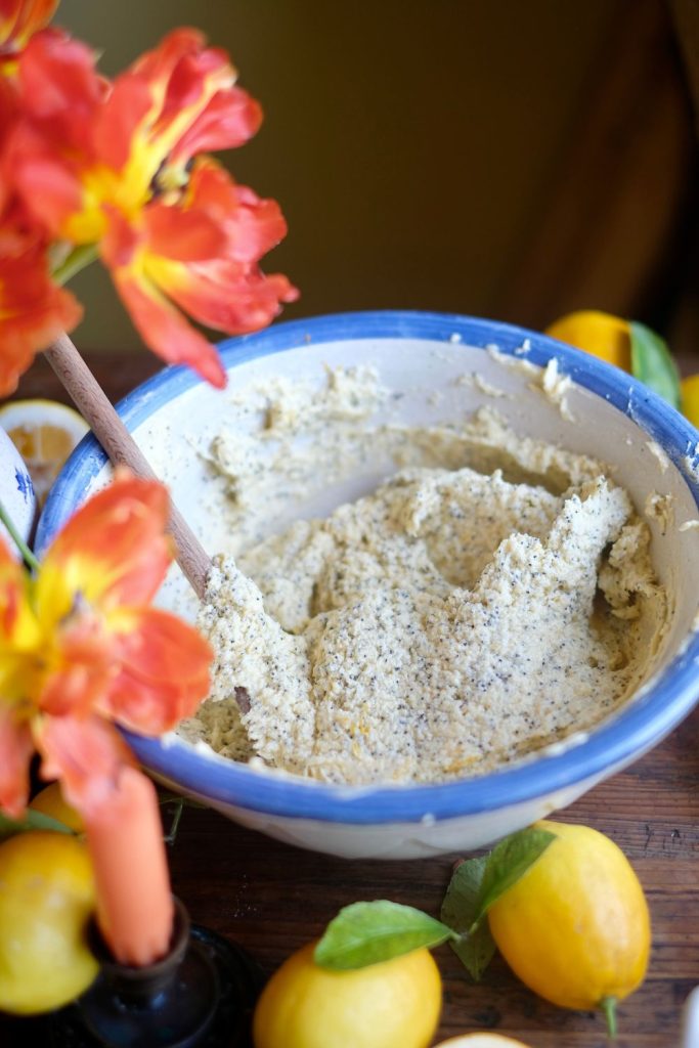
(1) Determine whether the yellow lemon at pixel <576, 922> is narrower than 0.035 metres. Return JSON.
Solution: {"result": false}
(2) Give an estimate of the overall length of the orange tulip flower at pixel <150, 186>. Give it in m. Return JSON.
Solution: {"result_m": 0.117}
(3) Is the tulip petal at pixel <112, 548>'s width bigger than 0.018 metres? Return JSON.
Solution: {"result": true}
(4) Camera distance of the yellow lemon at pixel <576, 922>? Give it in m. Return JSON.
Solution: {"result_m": 0.639}
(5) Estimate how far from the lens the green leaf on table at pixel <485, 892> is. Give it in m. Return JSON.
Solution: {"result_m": 0.663}
